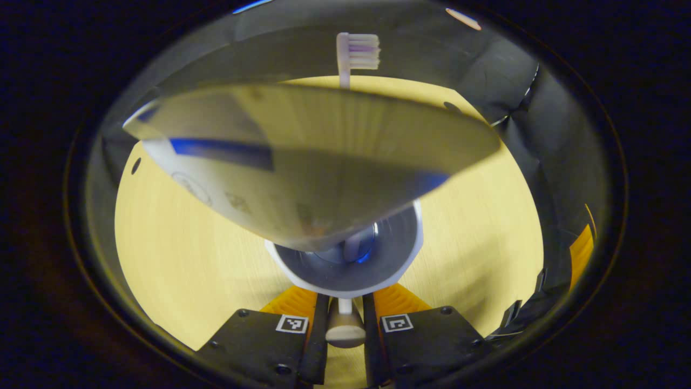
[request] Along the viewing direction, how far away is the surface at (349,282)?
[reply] About 9.4 centimetres
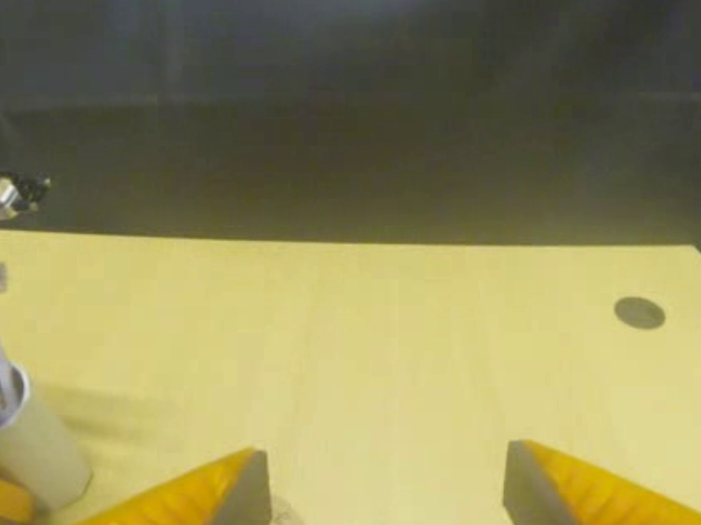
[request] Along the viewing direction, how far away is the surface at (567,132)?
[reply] About 51.8 centimetres
